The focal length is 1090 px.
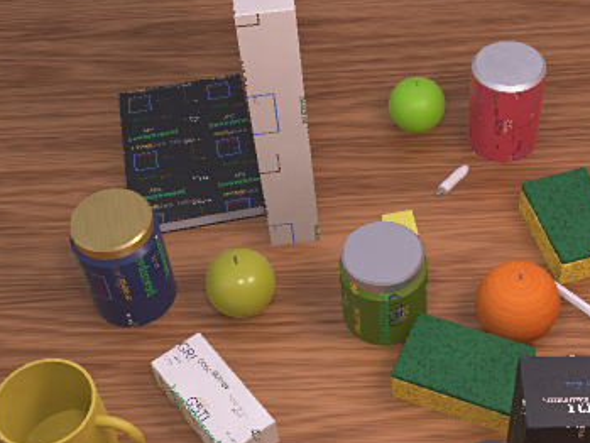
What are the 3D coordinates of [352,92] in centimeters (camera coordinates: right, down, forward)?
(6.5, -14.6, 124.0)

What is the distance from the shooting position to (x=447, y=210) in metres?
1.12

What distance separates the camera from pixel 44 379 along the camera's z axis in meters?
0.95

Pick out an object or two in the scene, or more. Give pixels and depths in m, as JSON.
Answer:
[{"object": "can", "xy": [506, 102], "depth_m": 1.079}, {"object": "sponge", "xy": [458, 371], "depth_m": 0.946}]

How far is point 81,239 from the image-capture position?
3.196ft

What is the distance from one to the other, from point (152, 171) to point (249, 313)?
0.22m

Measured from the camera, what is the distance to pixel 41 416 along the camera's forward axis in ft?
3.23

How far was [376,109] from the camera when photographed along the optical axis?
1219mm

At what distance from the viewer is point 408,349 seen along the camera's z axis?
96.6 centimetres

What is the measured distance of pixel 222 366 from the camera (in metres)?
0.97

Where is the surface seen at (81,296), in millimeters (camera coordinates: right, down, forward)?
(-211, 75, 1084)

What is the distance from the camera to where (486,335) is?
3.174ft

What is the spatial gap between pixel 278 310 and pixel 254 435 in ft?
0.53
